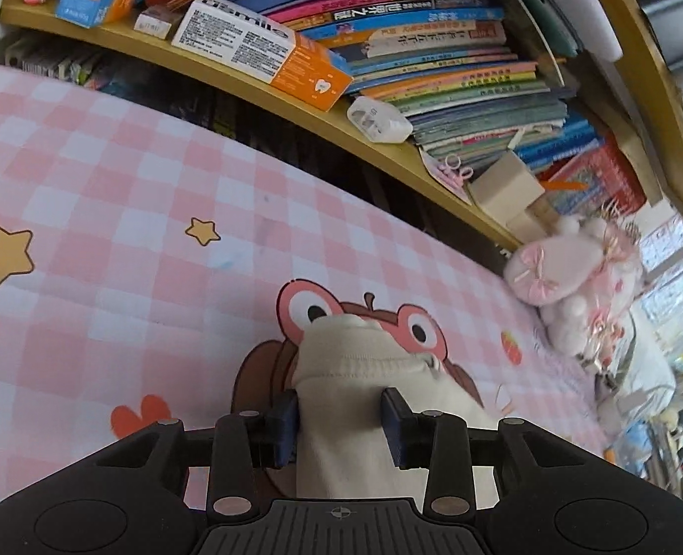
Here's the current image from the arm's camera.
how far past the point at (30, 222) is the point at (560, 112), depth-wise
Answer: roughly 8.9 in
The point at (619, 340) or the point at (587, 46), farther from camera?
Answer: the point at (619, 340)
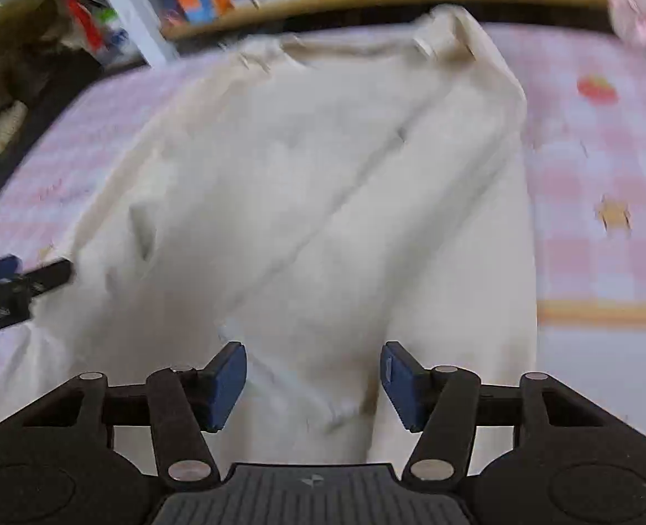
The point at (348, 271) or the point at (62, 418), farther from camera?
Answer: the point at (348, 271)
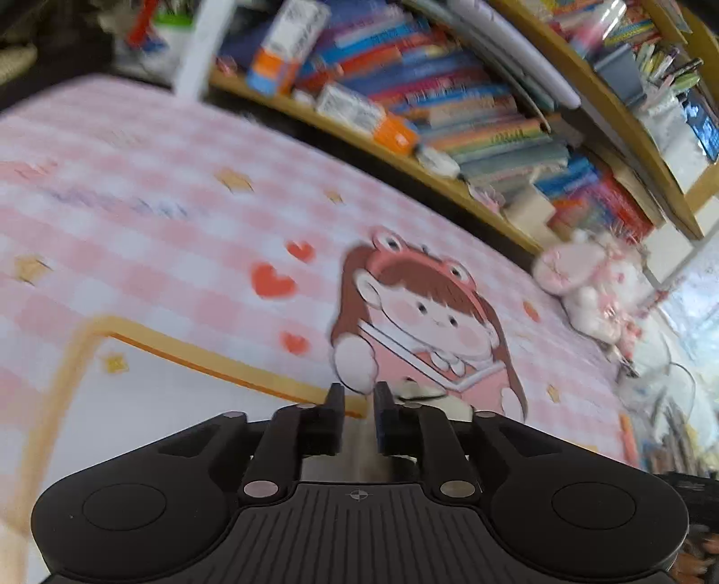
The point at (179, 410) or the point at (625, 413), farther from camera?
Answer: the point at (625, 413)
